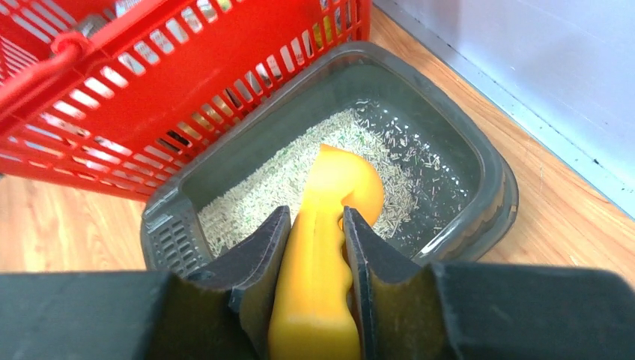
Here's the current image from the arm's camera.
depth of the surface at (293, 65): 0.381m
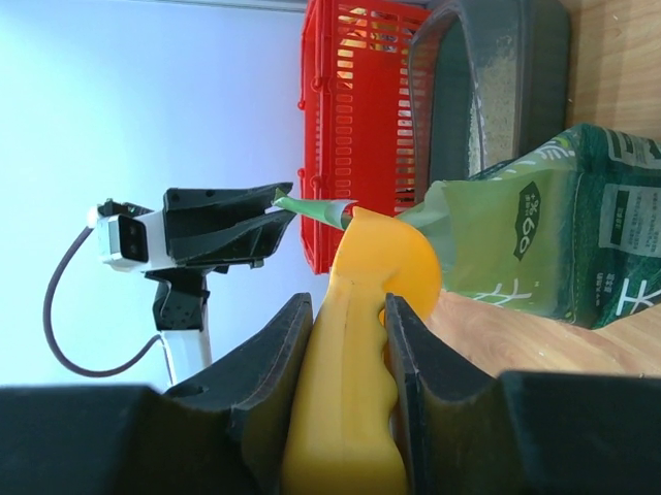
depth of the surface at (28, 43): 0.870m
